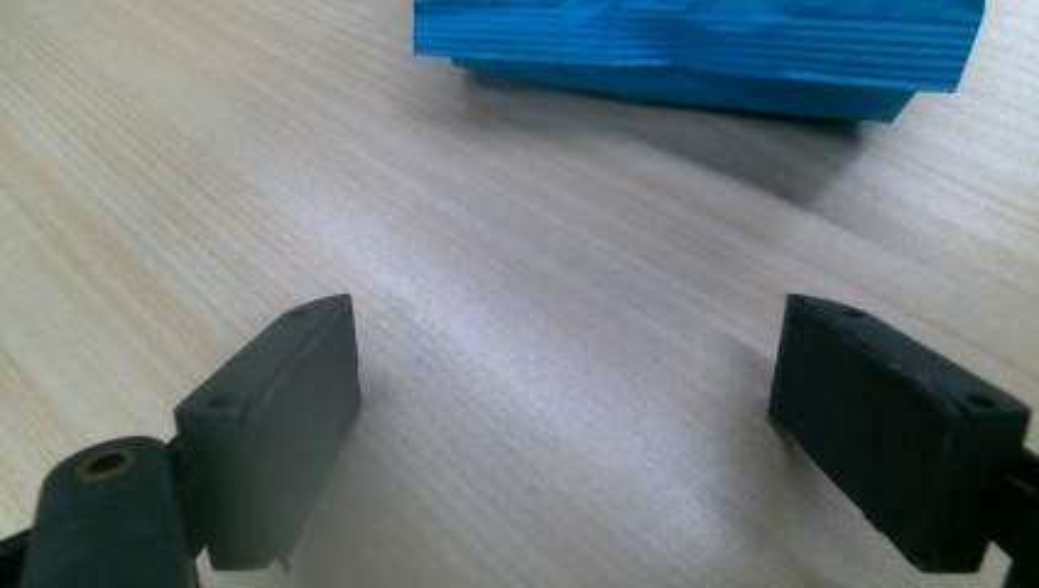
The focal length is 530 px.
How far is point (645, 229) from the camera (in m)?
0.122
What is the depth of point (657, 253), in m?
0.119
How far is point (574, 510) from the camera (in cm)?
9.4
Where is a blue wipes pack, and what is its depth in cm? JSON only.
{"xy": [802, 57], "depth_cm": 10.5}
